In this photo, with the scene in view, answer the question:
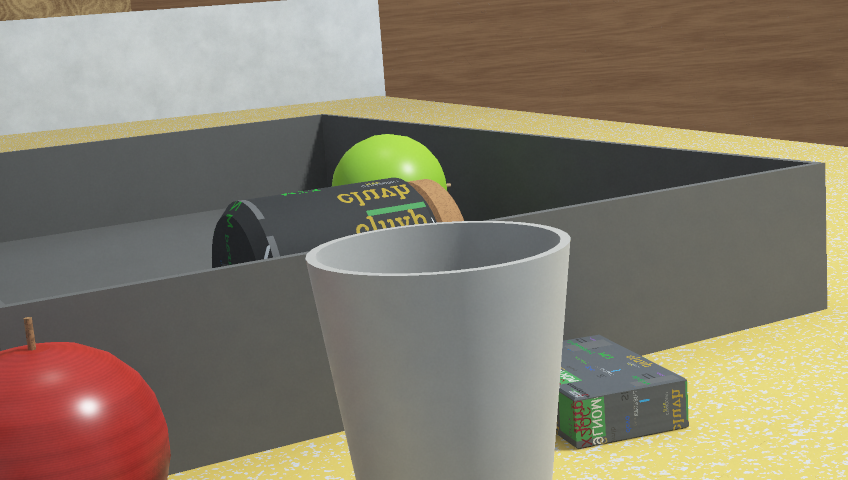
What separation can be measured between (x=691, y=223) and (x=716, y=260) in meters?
0.025

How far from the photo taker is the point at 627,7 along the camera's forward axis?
3366 mm

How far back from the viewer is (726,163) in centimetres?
67.3

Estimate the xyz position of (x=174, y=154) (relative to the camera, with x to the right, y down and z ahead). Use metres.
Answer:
(-0.215, -0.074, 1.068)

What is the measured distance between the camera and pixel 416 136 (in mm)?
978

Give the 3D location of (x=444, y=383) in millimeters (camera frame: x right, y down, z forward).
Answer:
(6, 40, 348)

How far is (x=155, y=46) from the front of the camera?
219.5 centimetres

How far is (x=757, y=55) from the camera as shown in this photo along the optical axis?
344.5cm

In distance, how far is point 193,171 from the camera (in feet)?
3.538

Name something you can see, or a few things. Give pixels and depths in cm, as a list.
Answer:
- box (615, 394): 46.5 cm

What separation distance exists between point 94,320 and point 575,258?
21.3cm

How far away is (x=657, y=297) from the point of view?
0.576 meters

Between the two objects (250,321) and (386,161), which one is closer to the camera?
(250,321)

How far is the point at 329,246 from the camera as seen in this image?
0.392 meters

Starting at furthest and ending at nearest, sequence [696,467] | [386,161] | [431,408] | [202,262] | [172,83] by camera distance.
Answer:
1. [172,83]
2. [202,262]
3. [386,161]
4. [696,467]
5. [431,408]

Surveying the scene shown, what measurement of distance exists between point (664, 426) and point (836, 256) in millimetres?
319

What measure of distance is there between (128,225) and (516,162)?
0.367 metres

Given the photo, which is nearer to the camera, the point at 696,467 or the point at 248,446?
the point at 696,467
